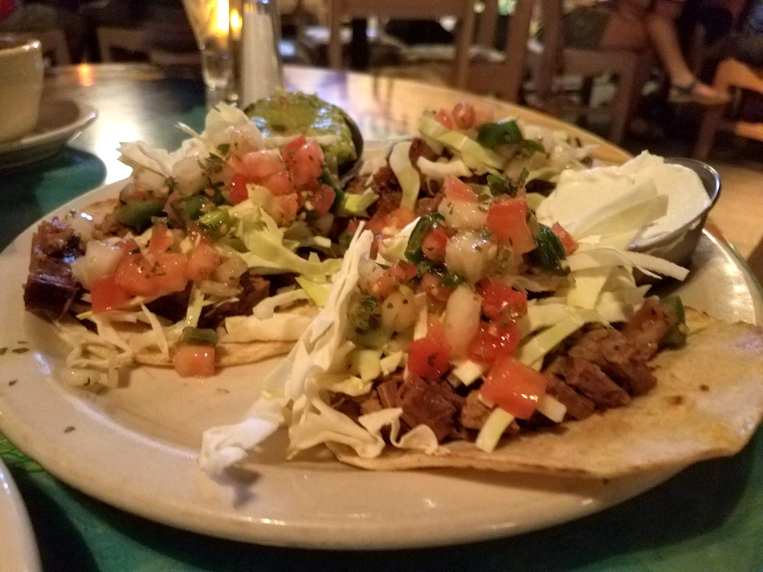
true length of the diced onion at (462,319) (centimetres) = 2.0
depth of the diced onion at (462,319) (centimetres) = 25.3
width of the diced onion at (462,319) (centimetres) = 0.9
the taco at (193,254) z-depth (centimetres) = 30.4
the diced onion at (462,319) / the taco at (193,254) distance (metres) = 0.101
